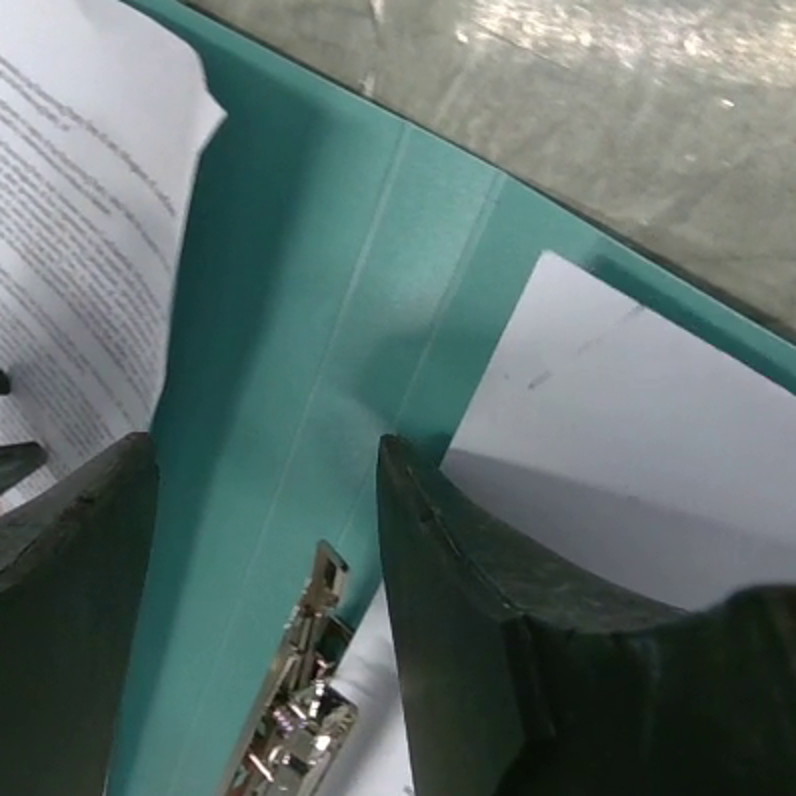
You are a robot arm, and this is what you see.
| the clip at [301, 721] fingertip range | 71 millimeters |
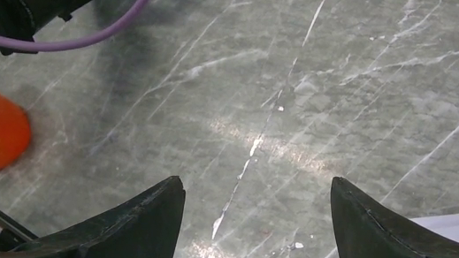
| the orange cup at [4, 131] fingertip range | 424 millimeters |
